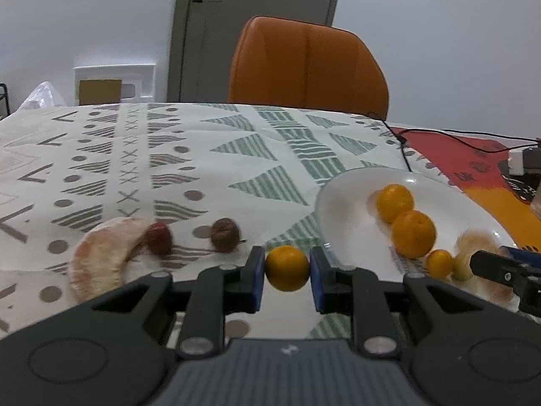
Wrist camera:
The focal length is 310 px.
(1) A robot computes the horizontal offset from the brown fruit at x=225, y=233 to the small orange at x=396, y=199 in image pixels, with x increasing rightward. Is that offset negative or positive?
Solution: positive
(2) To slide the small orange at x=396, y=199 toward the brown fruit at x=225, y=233, which way should I push it, right or left, from the camera's view?
Solution: left
